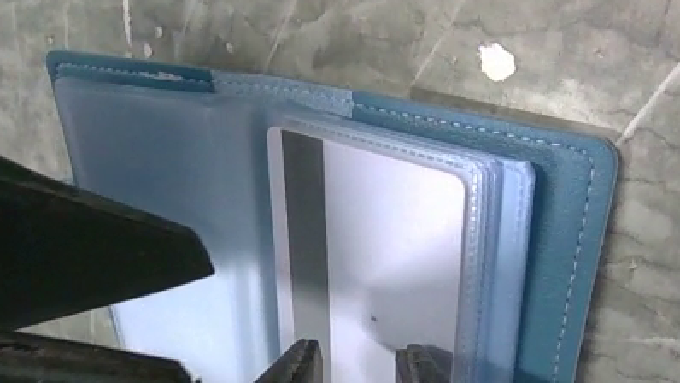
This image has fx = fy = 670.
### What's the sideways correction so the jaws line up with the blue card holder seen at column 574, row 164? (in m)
right: 0.037

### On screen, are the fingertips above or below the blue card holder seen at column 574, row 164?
below

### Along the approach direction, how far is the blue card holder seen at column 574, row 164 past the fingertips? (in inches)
0.4

